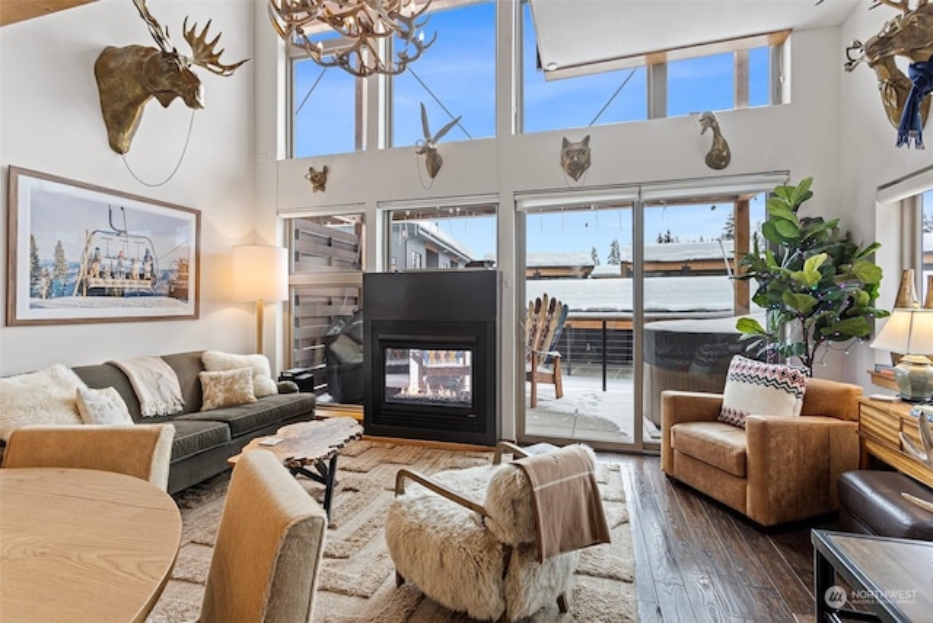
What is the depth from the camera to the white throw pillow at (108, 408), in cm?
273.4
